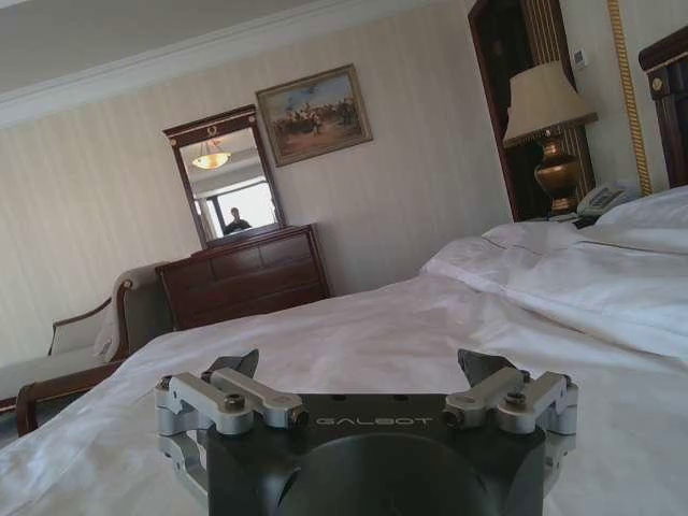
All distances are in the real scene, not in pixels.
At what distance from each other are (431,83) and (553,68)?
1.41m

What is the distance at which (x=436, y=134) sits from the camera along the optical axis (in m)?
3.29

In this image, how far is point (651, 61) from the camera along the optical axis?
152.3 cm

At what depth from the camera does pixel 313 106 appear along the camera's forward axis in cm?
327.2

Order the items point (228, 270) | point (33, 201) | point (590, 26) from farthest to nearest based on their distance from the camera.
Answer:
1. point (33, 201)
2. point (228, 270)
3. point (590, 26)

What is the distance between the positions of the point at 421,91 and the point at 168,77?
198.1cm

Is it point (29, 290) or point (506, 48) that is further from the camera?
point (29, 290)

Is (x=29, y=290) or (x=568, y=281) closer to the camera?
(x=568, y=281)

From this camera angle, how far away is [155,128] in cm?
331.1

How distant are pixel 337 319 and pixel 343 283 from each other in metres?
2.30

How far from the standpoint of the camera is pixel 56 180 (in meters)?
3.36

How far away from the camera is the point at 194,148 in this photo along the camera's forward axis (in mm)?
3279

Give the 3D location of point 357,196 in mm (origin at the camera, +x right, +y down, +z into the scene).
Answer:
(147, -513, 3357)

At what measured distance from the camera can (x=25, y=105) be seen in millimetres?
3289

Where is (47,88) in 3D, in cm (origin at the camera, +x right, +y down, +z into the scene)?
(-227.3, -134.3, 325.6)

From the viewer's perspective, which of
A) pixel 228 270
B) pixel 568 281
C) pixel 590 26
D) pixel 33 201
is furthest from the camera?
pixel 33 201

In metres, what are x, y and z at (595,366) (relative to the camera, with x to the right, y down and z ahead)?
(0.327, 0.135, 0.532)

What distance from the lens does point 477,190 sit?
3.34 meters

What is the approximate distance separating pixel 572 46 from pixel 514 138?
0.55 meters

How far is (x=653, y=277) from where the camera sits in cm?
56.7

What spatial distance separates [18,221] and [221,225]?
167.4 cm

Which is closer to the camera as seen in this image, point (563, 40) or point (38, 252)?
point (563, 40)

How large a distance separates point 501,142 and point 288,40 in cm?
180.7
